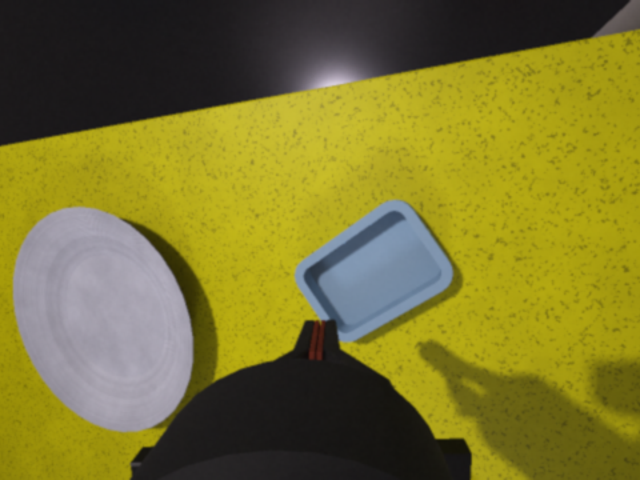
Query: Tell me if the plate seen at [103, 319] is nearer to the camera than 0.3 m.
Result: no
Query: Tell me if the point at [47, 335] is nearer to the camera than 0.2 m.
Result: no
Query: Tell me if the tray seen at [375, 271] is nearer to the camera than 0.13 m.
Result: no
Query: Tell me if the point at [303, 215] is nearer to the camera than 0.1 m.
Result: no
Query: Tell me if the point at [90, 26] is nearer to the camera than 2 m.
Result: yes
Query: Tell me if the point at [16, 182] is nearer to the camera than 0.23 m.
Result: no
